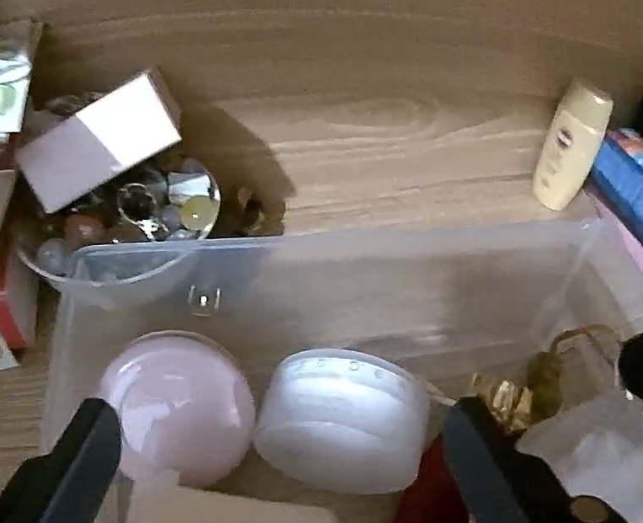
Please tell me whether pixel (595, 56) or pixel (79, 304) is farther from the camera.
Pixel (595, 56) is deeper.
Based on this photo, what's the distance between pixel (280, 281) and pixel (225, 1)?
roughly 15.0 cm
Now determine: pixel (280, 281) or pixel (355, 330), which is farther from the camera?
Pixel (355, 330) is farther.
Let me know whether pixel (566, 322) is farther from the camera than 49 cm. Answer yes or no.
No
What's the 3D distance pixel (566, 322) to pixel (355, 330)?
approx 12.0 cm
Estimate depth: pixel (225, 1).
Around 24.4 cm.
